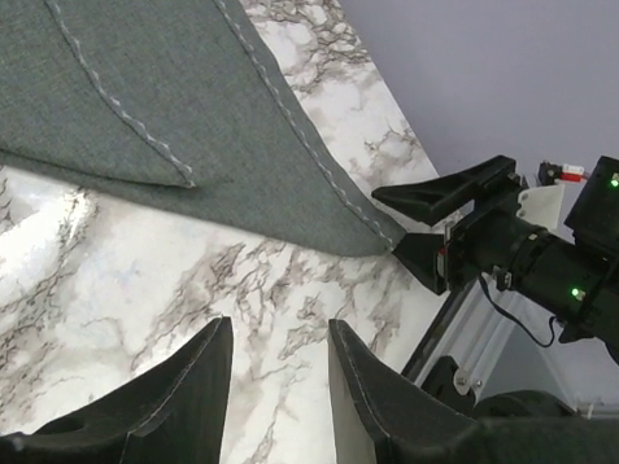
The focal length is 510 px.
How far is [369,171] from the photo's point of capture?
552mm

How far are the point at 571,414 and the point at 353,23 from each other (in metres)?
0.466

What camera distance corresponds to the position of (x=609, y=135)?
54.4cm

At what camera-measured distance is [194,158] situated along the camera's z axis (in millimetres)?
375

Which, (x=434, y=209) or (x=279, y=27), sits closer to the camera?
(x=434, y=209)

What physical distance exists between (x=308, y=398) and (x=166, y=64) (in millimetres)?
301

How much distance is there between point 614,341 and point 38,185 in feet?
1.328

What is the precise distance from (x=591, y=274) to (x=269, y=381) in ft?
0.856

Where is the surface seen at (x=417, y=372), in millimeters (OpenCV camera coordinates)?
(113, 148, 526)

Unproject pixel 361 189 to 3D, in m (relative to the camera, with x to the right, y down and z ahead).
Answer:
(0.054, -0.043, 0.537)

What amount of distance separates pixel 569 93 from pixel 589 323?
283 millimetres

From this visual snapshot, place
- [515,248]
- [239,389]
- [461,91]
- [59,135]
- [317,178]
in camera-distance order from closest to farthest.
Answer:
[59,135], [239,389], [515,248], [317,178], [461,91]

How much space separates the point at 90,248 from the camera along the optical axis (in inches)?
13.51

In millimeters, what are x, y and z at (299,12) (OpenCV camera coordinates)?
(-11, -226, 539)

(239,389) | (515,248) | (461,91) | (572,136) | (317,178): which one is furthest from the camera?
(461,91)

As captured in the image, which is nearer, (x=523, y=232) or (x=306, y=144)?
(x=523, y=232)

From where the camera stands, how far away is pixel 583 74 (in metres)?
0.527

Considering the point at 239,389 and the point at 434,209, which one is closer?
the point at 239,389

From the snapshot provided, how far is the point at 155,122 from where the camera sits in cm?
37.7

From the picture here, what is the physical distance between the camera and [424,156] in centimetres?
62.7

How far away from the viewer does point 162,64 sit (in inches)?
16.28

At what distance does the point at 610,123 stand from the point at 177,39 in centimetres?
43.9

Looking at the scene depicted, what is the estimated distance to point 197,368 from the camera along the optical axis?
10.1cm
